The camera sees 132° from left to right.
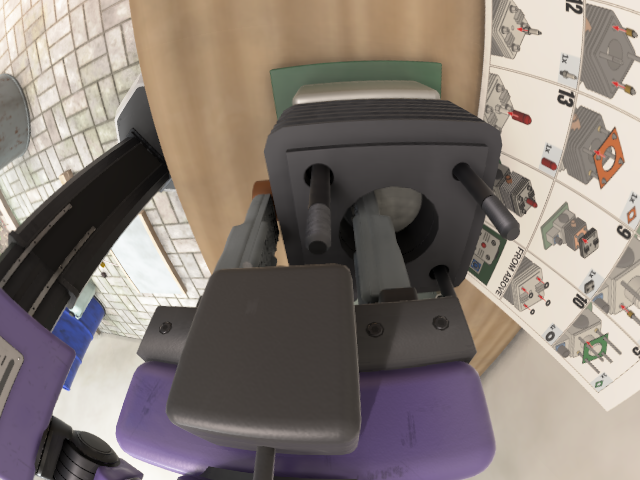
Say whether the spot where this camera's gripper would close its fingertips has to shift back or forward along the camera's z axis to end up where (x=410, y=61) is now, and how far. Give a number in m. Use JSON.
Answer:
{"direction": "forward", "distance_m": 0.036}

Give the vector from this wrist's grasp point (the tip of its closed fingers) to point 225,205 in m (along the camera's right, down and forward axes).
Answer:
(-0.106, -0.023, 0.149)

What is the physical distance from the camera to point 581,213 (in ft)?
0.52

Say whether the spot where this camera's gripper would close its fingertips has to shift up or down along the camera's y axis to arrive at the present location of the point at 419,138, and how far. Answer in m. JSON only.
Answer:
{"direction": "up", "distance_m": 0.027}

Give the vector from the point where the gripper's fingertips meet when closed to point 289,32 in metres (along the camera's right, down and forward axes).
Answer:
(-0.023, -0.162, 0.033)

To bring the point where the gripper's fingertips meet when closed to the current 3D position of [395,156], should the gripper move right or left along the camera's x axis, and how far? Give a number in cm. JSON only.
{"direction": "right", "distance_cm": 3.5}

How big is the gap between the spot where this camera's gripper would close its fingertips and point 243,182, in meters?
0.16

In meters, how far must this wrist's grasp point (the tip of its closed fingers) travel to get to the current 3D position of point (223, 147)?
0.16

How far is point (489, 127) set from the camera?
0.336 ft

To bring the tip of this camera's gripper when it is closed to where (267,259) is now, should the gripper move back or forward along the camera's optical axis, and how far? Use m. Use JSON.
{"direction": "back", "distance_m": 0.024}

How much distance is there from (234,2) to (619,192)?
352 millimetres

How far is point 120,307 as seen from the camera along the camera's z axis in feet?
6.29

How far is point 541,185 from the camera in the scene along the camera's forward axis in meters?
0.19

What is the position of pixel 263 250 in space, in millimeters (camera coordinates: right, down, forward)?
(-27, 5, 130)

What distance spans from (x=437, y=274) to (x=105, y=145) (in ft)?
5.00

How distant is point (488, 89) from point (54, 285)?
0.79 m

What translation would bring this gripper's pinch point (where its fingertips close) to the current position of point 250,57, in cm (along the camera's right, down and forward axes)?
(-5.9, -14.6, 4.7)

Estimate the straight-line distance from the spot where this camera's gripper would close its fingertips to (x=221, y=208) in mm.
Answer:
189

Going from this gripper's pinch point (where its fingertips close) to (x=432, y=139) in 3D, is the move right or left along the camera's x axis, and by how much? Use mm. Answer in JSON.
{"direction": "right", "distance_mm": 52}

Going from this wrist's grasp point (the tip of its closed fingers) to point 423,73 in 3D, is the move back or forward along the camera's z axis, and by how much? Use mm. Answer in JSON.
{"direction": "forward", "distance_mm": 41}
